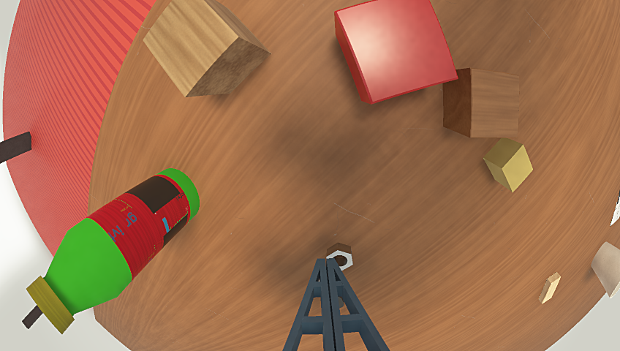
viewer distance to the nut at [341, 251]: 16 cm
the bottle at [114, 246] z-depth: 9 cm
pixel [399, 274] camera depth: 18 cm
farther from viewpoint the cube at [393, 47] vs pixel [505, 143]: pixel [505, 143]
straight-line distance the nut at [341, 251] to the bottle at [114, 246]: 15 cm
distant one of the block at [509, 163], pixel [109, 139]: pixel [109, 139]
direct distance the cube at [393, 47]–the block at [509, 163]: 11 cm
pixel [399, 274] → pixel [505, 143] length: 14 cm
